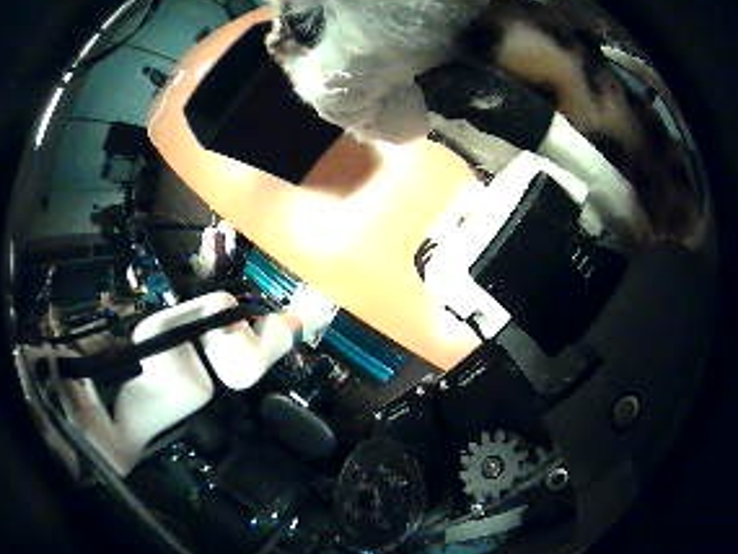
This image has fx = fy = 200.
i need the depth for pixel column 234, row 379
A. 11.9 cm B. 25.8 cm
B
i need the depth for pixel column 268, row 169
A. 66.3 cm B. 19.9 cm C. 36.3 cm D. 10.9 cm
C
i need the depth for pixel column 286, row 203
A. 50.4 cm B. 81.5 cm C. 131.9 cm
A
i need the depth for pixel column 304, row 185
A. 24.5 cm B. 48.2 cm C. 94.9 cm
B
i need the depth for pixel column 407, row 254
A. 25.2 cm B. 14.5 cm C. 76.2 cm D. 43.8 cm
D
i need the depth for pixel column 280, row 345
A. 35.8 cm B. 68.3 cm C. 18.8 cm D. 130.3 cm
A
